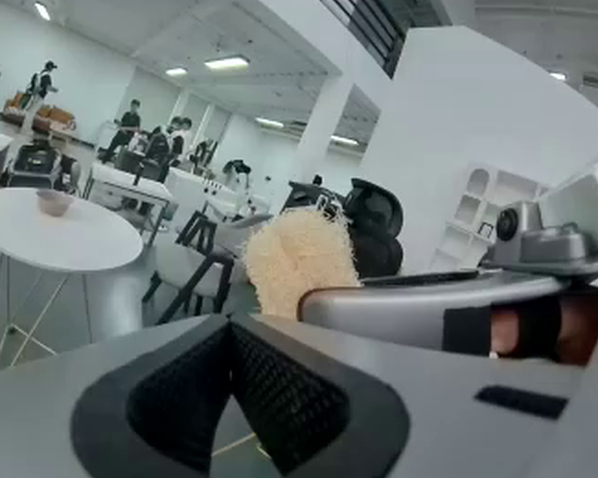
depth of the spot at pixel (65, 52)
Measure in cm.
348.7 cm
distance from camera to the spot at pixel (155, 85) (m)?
4.982 m
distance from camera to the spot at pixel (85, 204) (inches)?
30.9 in
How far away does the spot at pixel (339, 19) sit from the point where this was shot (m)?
2.651 m
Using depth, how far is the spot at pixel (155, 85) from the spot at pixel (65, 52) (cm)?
216.3 cm
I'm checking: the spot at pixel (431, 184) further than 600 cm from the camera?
no
